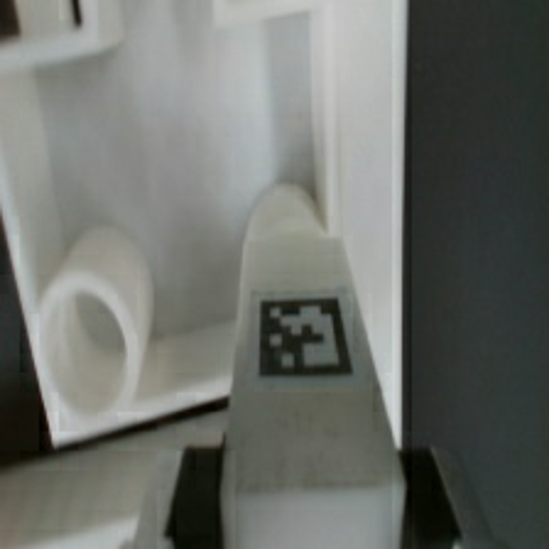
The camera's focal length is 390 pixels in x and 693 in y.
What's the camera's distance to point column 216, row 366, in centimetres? I'd estimate 14.5 centimetres.
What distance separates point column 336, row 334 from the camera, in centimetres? Depth: 8.4 centimetres.
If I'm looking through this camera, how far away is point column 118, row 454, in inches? 6.3 inches from the camera.
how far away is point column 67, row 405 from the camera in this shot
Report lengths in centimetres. Looks like 13.3 centimetres.
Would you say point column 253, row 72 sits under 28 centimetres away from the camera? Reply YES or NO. YES
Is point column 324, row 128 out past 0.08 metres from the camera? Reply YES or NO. YES
